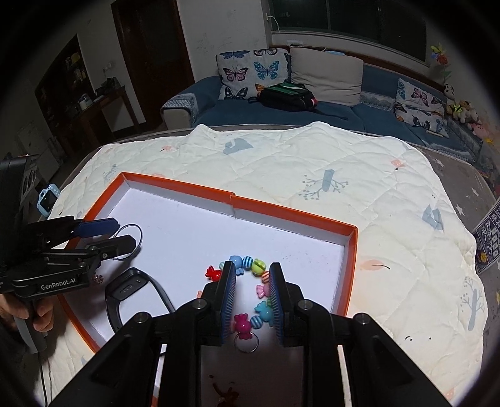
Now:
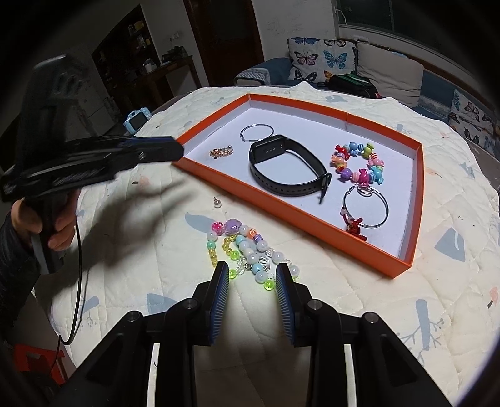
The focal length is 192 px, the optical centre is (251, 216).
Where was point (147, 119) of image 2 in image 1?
[56, 197]
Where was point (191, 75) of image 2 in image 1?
[125, 106]
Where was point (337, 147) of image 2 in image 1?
[210, 271]
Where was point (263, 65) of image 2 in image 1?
[190, 89]
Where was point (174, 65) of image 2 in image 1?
[107, 99]
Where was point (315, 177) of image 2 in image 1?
hidden
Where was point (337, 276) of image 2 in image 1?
out of view
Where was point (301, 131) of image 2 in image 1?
[172, 232]
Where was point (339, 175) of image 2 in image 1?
hidden
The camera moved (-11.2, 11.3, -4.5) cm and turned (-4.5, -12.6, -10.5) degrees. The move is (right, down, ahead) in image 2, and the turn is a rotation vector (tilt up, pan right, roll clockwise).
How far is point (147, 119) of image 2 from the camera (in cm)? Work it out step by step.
In image 1: (56, 197)
Lens distortion: too large to triangulate
Depth ≈ 43.4 cm
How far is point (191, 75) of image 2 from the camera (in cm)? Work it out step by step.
In image 1: (125, 106)
Lens distortion: too large to triangulate
Depth ≈ 208.9 cm
